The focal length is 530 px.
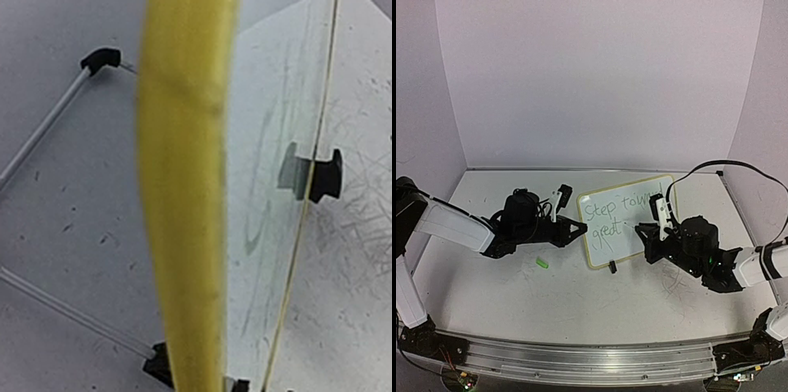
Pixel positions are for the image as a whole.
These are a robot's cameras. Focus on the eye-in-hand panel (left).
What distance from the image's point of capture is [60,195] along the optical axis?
25.3 centimetres

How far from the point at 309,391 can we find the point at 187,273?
238 millimetres

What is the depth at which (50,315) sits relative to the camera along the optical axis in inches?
8.65

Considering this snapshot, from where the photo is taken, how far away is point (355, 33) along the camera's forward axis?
1.671 feet

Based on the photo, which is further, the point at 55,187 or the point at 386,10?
the point at 386,10

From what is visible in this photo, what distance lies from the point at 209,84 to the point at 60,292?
205 millimetres

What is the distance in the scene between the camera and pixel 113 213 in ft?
0.86

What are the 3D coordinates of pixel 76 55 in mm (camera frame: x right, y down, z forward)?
(-72, -83, 307)

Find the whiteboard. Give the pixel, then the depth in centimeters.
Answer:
(189, 138), 4.0 centimeters

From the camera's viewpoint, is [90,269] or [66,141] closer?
[90,269]

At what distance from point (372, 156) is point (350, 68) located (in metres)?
0.10

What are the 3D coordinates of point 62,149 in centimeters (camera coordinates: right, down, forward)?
(-6.9, -2.3, 26.7)

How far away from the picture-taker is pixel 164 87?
0.04 metres

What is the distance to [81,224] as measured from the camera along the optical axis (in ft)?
0.82

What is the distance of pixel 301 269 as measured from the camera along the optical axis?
0.30 m

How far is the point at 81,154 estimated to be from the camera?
0.27m

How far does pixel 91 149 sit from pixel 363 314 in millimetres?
185

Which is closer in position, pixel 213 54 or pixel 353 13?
pixel 213 54
